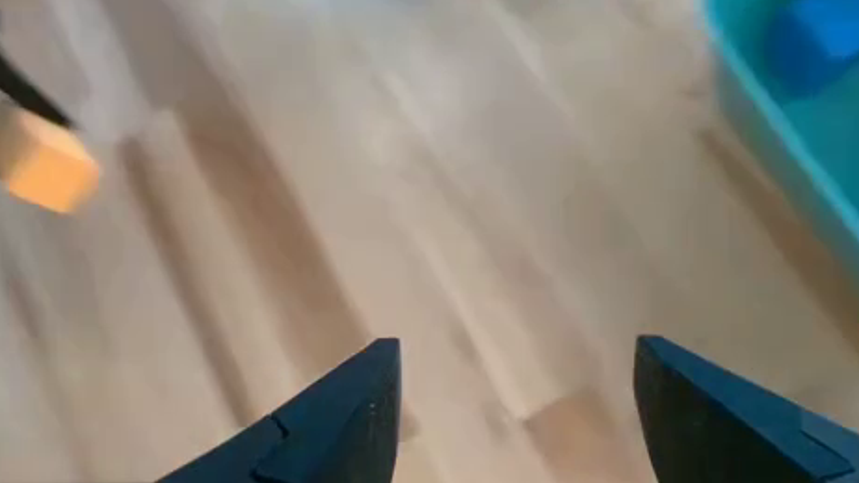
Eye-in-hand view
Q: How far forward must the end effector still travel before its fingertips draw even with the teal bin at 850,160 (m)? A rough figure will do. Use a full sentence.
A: The along-axis distance from the fingertips to the teal bin at 850,160 works out to 0.15 meters.
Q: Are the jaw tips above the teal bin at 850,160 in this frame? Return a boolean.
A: False.
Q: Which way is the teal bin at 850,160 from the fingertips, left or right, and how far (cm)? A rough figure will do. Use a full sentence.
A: I need to move sideways to line up with the teal bin at 850,160, and the move is 15 centimeters right.
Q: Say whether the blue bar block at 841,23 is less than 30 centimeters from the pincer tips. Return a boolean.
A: true
